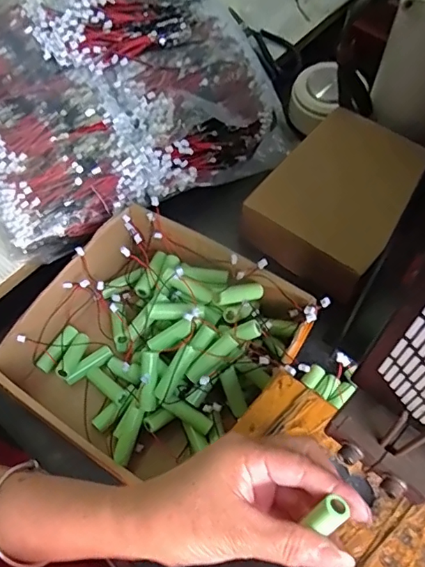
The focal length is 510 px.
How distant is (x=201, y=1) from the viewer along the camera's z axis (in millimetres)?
600

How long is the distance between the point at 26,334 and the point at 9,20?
365mm

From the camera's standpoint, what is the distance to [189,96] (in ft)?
1.771

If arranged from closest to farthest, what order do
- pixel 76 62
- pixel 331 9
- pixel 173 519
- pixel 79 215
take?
pixel 173 519, pixel 79 215, pixel 76 62, pixel 331 9

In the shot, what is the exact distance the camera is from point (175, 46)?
0.552 meters

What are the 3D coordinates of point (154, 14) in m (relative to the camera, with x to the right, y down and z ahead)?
(-0.062, -0.278, 0.566)

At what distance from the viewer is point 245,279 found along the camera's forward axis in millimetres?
442

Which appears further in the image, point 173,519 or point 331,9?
point 331,9

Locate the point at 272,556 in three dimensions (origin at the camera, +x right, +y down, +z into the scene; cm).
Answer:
(3.0, 13.7, 24.2)

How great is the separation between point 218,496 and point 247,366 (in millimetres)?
155

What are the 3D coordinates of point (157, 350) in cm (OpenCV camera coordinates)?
(-4.6, 5.6, 41.3)

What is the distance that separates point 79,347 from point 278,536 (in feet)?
0.865

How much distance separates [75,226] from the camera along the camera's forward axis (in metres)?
0.475

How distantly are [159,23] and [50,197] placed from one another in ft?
0.741

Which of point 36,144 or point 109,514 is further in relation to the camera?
point 36,144

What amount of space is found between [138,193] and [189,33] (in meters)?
0.189

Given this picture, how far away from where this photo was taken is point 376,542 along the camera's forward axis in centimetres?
29.6

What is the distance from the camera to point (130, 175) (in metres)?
0.493

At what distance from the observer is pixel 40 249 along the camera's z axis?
474mm

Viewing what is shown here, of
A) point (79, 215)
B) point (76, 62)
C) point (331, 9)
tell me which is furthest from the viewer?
point (331, 9)

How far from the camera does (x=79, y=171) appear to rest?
0.485 metres

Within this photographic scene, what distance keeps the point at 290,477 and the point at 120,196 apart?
0.322m
